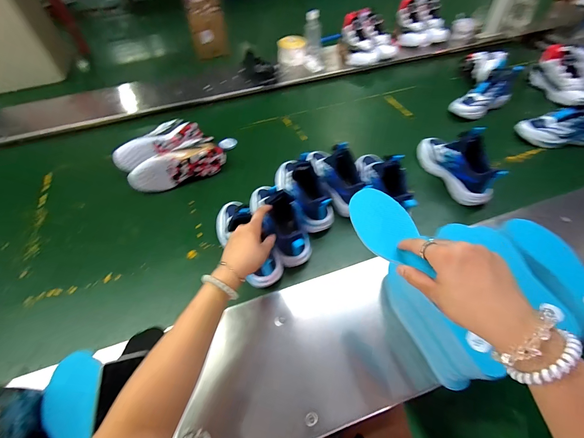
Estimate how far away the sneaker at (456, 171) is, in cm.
67.7
